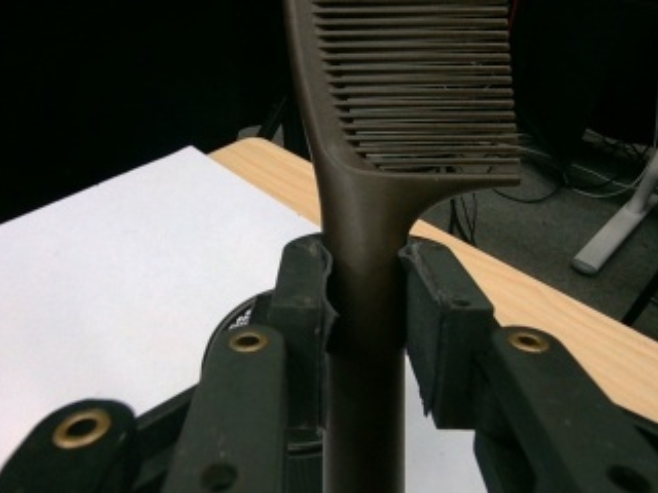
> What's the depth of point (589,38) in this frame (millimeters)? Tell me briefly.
Somewhere near 1274mm.
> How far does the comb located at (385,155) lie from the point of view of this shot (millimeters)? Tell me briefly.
That's 86mm.
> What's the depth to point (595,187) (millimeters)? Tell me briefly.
Its depth is about 1556mm.
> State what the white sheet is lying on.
The white sheet is on the light wooden tabletop.
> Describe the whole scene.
A black gripper with brass-coloured pivots holds a dark brown comb upright by its handle. Behind it is a light wooden tabletop partly covered by a white sheet, with a round black object partly hidden behind the gripper. Beyond the table are a dark background, a grey floor, some cables and a pale metal leg.
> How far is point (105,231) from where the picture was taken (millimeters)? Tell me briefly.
The depth is 429mm.
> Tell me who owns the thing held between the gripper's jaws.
Can't tell from the photo.
